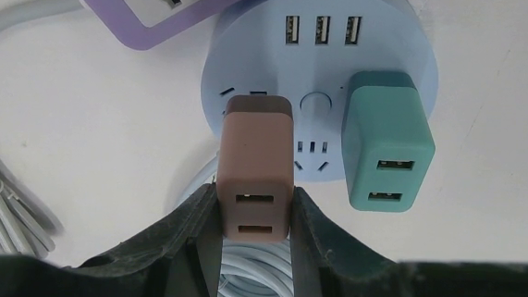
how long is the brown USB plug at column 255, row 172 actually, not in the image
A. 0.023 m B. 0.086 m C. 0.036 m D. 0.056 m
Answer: D. 0.056 m
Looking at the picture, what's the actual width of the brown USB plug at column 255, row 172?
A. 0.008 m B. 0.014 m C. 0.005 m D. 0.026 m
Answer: D. 0.026 m
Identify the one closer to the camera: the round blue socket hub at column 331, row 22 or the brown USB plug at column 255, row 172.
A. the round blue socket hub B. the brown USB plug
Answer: B. the brown USB plug
